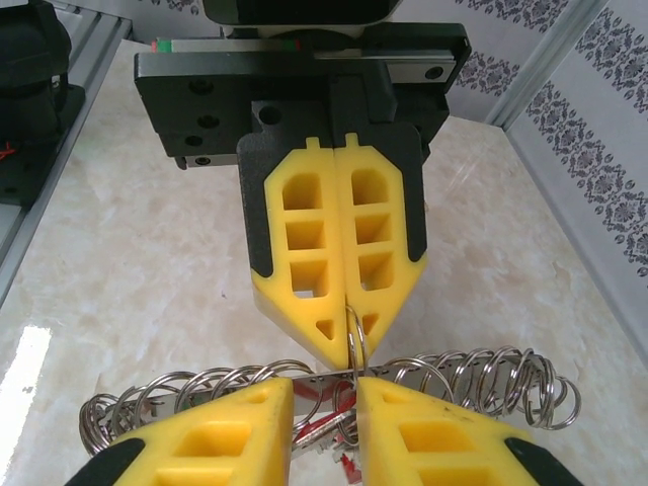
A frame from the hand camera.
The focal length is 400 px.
In this image, is the spot at x=474, y=57 over 30 centimeters away from the camera?
yes
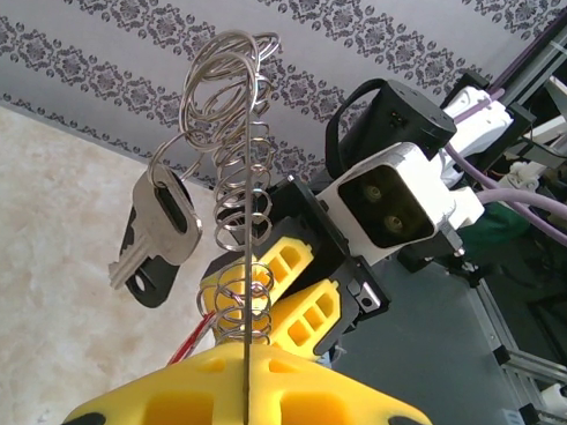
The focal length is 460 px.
In this image, is the spot at x=288, y=377 over 10 centimeters away from the camera?
no
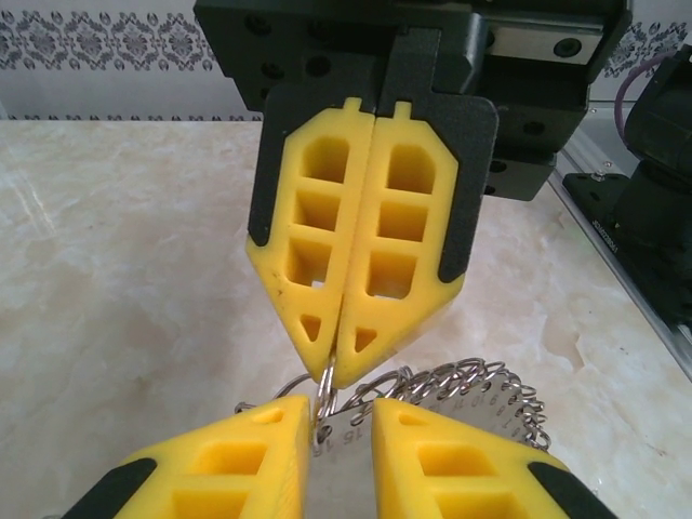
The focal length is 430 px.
In this image, is the spot at x=26, y=111 over 140 centimeters away from the camera?
no
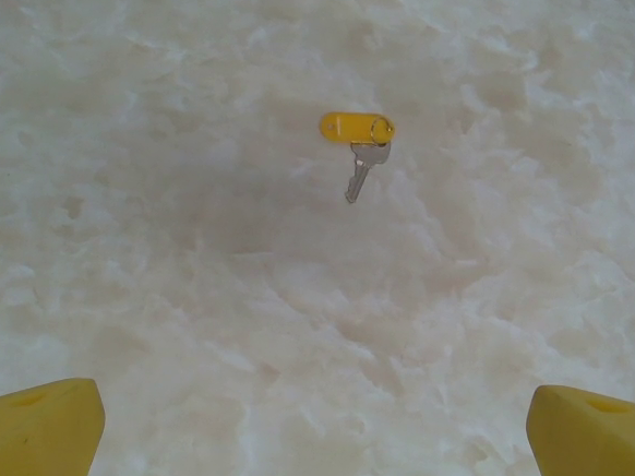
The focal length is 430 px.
In this image, is the spot at x=537, y=360 over 30 centimeters away from the camera?
no
